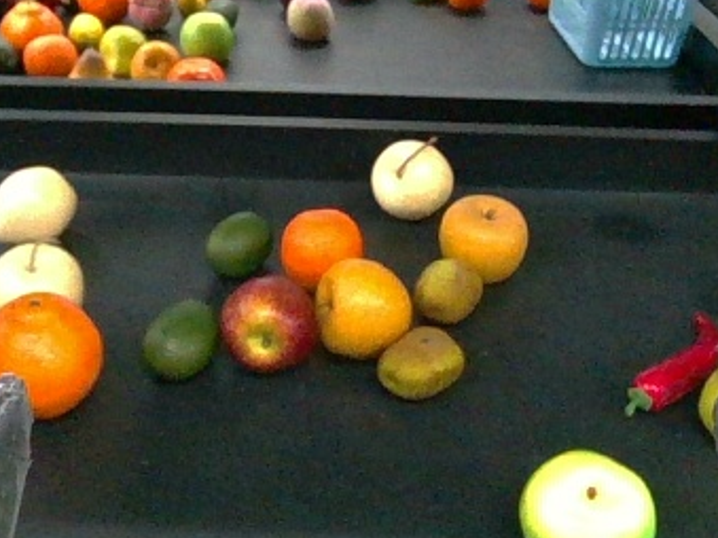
depth to the red chilli at 672,365 - 72.1 cm
nearest to cam (the surface at 505,240|the surface at 121,473) - the surface at 121,473
the surface at 174,140 depth value - 98.1 cm
more distant of the surface at 219,75 / the surface at 130,13 - the surface at 130,13
larger camera distance the surface at 390,1 or the surface at 613,452 - the surface at 390,1
line length the red chilli at 672,365 to the surface at 121,473 - 45.1 cm
